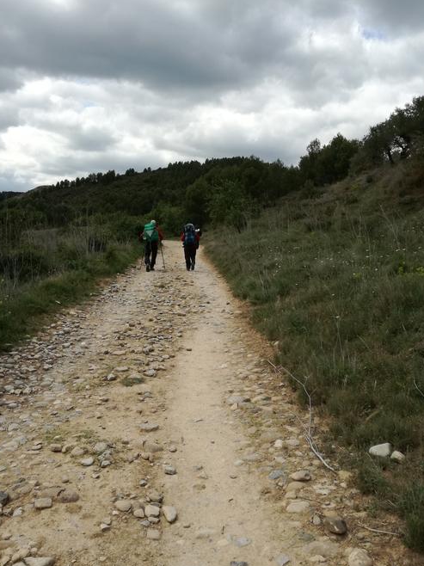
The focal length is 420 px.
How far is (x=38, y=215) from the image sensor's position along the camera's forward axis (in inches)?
815

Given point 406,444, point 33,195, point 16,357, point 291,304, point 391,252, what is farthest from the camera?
point 33,195

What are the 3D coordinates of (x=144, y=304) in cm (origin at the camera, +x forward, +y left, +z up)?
(1116, 179, -55)

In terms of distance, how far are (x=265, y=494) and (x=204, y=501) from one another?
53cm

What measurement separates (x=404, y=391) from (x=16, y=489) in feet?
12.7

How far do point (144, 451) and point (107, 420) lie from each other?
825 millimetres

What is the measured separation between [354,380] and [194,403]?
6.53 ft

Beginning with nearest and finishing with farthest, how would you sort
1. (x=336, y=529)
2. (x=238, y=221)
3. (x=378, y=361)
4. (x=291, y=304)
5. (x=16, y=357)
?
(x=336, y=529) < (x=378, y=361) < (x=16, y=357) < (x=291, y=304) < (x=238, y=221)

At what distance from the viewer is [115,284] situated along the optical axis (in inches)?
555

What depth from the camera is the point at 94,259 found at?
16.0 metres

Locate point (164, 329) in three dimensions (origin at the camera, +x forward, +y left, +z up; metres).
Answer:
(8.86, 0.99, -0.96)

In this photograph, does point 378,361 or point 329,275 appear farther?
point 329,275

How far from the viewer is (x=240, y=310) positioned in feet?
34.1

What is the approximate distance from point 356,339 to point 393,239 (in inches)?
240

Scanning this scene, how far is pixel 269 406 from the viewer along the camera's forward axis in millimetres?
5336

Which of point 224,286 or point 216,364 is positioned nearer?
point 216,364

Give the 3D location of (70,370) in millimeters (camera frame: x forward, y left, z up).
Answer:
(6559, 2189, -1351)

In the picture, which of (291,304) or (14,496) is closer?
(14,496)

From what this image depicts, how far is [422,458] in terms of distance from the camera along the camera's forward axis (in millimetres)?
3656

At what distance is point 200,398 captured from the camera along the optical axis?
5663mm

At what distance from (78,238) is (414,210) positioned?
1428 cm

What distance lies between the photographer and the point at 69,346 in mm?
7672

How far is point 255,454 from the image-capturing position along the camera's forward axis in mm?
4340
